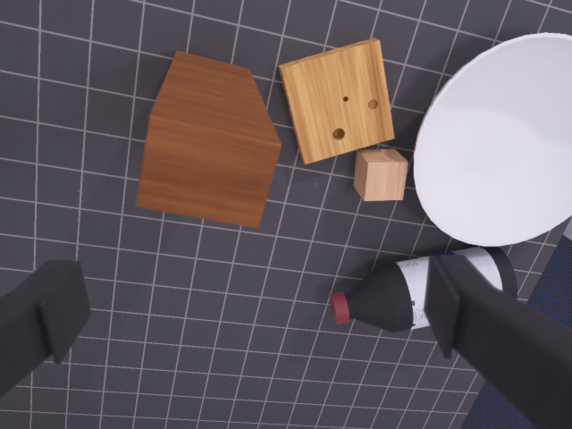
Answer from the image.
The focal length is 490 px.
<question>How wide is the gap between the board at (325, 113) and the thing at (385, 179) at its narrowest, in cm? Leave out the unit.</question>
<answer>0.7</answer>
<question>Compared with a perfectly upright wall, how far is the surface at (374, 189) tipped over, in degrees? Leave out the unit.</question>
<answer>90</answer>
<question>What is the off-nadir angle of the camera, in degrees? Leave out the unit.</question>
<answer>28</answer>
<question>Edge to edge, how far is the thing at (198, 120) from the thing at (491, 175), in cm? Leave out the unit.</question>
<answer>14.3</answer>
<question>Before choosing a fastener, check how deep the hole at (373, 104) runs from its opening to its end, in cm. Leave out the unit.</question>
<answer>0.5</answer>
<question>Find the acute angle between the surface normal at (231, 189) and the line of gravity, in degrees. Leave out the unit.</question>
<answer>0</answer>
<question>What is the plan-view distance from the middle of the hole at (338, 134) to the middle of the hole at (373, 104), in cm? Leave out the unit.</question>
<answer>3.9</answer>
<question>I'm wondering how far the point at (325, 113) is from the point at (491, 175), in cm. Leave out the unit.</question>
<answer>18.8</answer>
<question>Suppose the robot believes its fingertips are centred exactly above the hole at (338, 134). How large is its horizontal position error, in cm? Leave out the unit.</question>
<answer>10.8</answer>
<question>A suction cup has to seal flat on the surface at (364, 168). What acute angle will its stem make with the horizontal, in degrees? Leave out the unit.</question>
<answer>2</answer>
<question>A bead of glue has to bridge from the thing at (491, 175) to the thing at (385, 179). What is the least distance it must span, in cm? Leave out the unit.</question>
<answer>0.5</answer>
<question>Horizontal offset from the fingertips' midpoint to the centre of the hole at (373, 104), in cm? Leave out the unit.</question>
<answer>12.8</answer>
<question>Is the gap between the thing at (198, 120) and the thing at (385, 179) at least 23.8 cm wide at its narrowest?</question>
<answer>no</answer>
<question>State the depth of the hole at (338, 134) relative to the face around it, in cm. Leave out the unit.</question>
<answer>1.2</answer>
